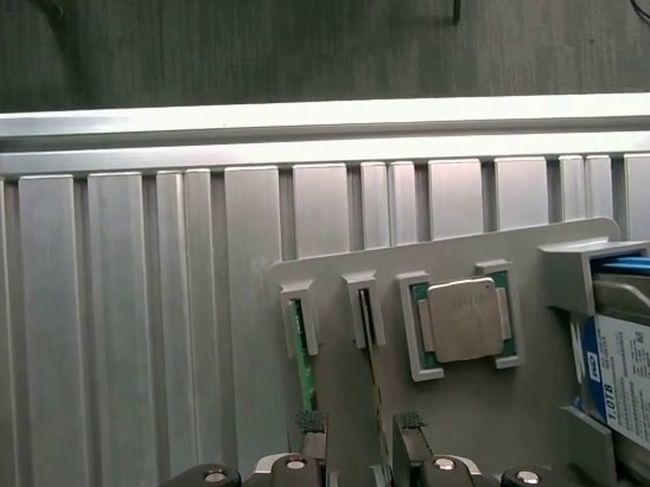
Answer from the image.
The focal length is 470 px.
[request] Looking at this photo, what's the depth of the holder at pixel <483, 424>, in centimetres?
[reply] 26.6 cm.
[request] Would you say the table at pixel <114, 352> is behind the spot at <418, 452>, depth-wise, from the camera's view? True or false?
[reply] True.
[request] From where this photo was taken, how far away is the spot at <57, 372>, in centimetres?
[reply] 27.2 cm.
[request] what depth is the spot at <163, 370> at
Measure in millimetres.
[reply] 273 mm.
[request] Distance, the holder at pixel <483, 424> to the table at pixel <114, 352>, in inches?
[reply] 8.6 in.
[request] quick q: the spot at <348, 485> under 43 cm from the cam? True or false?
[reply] True.
